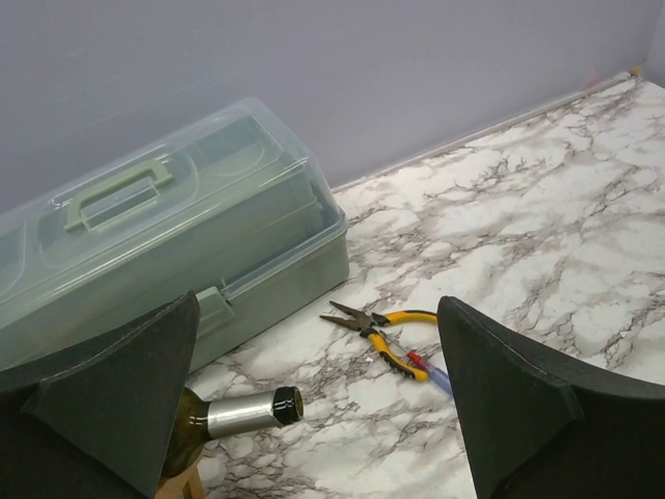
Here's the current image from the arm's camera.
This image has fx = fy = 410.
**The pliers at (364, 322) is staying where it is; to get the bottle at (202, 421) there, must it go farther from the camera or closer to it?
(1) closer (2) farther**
(2)

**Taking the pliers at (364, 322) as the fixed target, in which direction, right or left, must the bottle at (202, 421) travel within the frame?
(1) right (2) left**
(1)

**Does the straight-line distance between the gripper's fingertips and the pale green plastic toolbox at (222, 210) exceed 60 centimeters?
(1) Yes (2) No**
(2)

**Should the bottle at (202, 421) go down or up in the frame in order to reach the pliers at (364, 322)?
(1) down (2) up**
(2)

